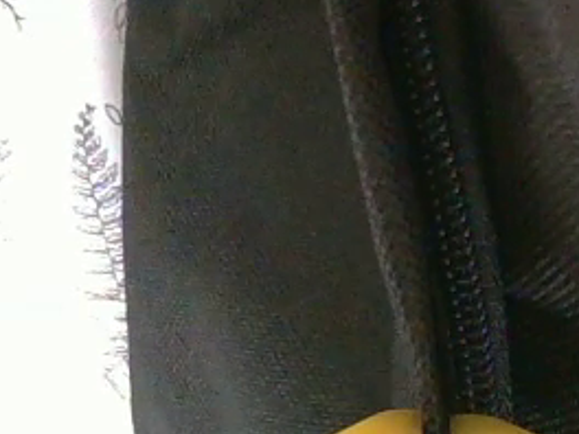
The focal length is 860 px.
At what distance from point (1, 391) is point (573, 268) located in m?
0.15

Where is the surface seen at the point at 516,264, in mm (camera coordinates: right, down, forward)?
(25, 5, 93)

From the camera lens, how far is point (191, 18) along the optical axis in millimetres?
160

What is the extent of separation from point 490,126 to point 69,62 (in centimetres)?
12.1

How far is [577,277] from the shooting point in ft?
0.29

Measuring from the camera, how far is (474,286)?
0.290 feet

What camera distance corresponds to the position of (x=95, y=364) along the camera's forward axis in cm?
20.6

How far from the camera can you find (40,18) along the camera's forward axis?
0.18m

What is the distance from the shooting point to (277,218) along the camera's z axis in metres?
0.15

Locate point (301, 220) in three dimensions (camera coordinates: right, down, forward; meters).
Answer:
(0.002, 0.000, 0.149)

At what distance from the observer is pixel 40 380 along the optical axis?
20.2 centimetres

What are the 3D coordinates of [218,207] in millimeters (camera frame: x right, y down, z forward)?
(-12, -2, 157)

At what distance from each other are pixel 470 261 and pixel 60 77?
0.12 meters

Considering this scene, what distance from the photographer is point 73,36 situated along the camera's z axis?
0.19 metres

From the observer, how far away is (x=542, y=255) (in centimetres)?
9.1

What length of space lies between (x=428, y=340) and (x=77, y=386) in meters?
0.14
